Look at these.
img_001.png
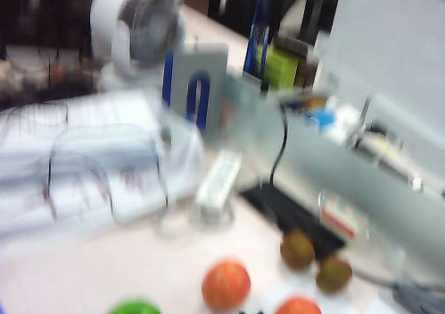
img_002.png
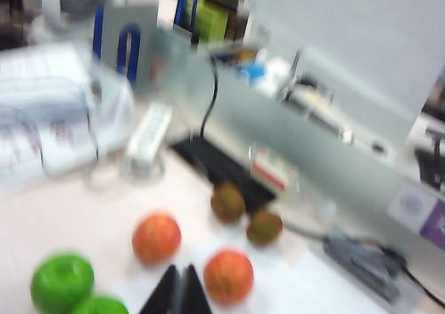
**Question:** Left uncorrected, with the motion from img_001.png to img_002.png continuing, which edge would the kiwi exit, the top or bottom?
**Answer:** Top.

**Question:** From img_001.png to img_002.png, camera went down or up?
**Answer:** Down.

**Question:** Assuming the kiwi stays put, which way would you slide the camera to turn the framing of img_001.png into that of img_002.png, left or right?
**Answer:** Right.

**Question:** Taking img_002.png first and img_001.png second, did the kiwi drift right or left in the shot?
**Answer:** Right.

